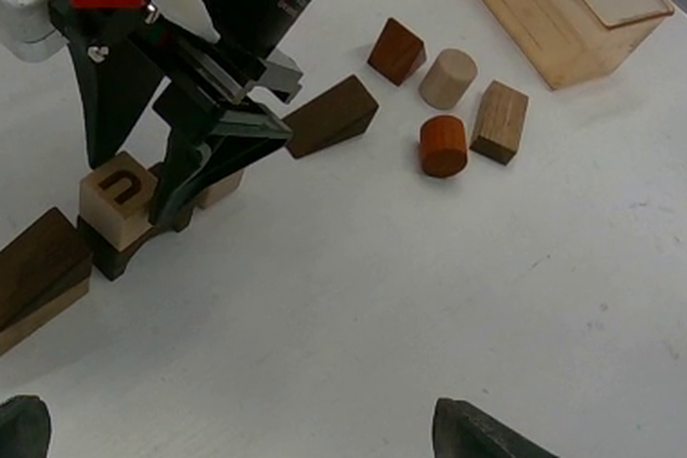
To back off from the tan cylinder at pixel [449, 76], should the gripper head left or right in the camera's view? left
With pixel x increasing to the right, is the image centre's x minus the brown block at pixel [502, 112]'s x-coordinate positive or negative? negative
